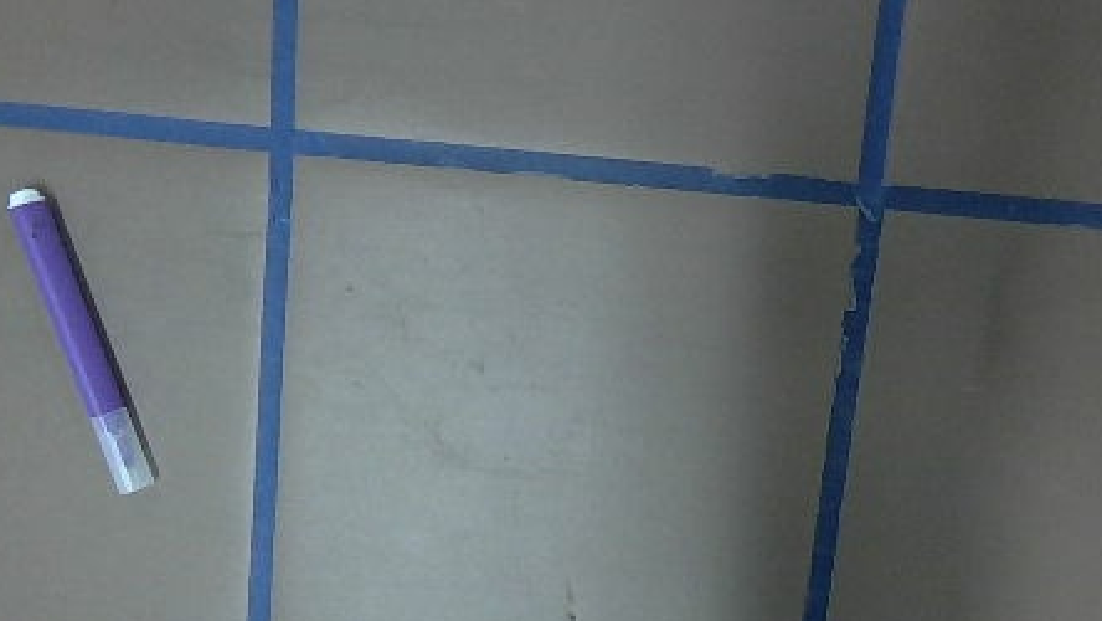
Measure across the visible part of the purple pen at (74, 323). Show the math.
Physical size ≈ 13.3 cm
Opposite edges: (22, 189), (138, 488)
Size in the image = √((138 - 22)² + (488 - 189)²) = 321 px
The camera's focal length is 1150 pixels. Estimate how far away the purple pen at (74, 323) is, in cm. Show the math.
Distance from the camera = focal length × physical size / size in the image = 1150 × 13.3 / 321 = 47.6 cm
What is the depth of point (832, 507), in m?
0.48
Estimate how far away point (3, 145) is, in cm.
48.0
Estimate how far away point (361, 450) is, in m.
0.49
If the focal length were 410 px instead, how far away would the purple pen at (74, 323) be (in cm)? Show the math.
Distance from the camera = focal length × physical size / size in the image = 410 × 13.3 / 321 = 17.0 cm
